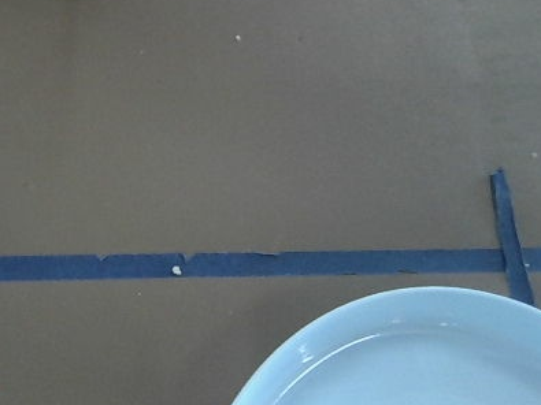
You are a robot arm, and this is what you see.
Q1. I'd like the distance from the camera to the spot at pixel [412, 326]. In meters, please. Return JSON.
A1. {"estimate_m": 0.240}

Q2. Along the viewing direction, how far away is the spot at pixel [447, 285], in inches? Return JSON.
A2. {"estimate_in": 10.3}

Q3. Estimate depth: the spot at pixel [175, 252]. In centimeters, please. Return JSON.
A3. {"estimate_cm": 24.4}

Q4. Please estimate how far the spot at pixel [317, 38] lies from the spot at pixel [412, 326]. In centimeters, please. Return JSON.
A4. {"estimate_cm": 13.3}

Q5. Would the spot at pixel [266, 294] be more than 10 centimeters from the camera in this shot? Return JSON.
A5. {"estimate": true}

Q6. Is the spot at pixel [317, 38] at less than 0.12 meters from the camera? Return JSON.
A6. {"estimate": false}

